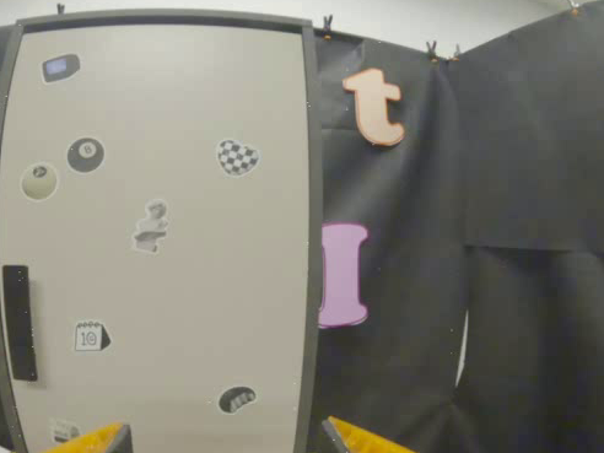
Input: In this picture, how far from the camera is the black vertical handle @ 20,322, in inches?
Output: approx. 13.8 in
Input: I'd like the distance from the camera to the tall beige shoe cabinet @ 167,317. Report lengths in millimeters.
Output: approx. 410 mm
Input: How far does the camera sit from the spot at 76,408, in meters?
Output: approx. 0.370 m
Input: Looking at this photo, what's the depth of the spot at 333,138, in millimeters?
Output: approx. 1089 mm
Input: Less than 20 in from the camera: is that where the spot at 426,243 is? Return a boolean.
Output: false
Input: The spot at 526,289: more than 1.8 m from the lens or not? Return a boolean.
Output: false
